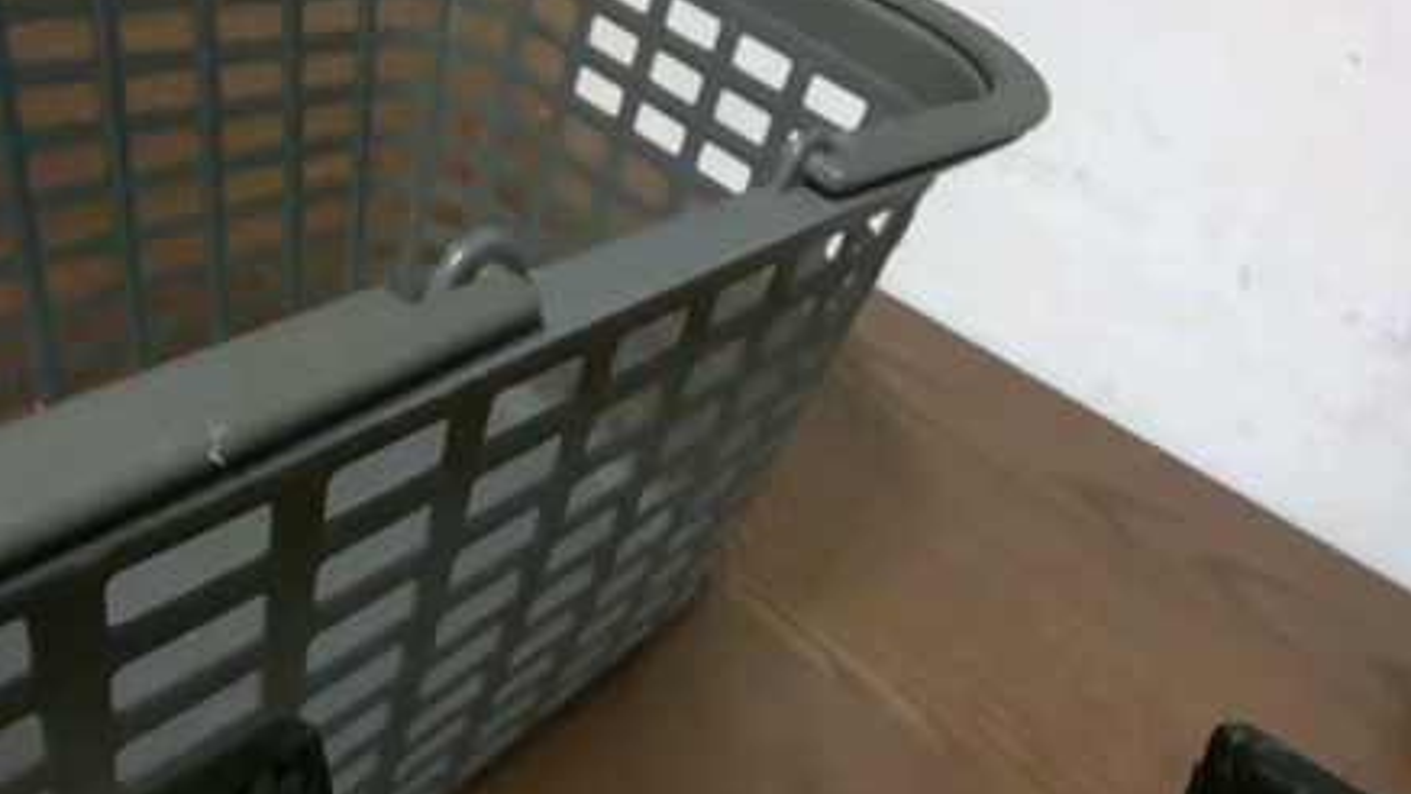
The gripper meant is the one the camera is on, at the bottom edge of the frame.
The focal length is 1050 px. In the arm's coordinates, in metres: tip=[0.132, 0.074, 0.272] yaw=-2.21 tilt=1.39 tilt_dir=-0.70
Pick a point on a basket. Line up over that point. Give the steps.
Basket: pixel (340, 166)
Spot straight below the gripper: below the image
Offset right in the image ≈ -0.145 m
Offset up in the image ≈ 0.389 m
Image right, in the arm's axes = (cos(yaw), sin(yaw)) = (cos(-2.21), sin(-2.21)) = (-0.597, -0.803)
Image up, in the arm's axes = (-sin(yaw), cos(yaw)) = (0.803, -0.597)
Move = offset right × image right + offset up × image up = -0.145 × (-0.597, -0.803) + 0.389 × (0.803, -0.597) = (0.399, -0.116) m
New position = tip + move = (0.132, 0.074) + (0.399, -0.116) = (0.531, -0.042) m
Length of the move = √(0.399² + (-0.116)²) = 0.416 m
Lined up before the move (within 0.02 m)? 0.416 ≥ 0.02, so no
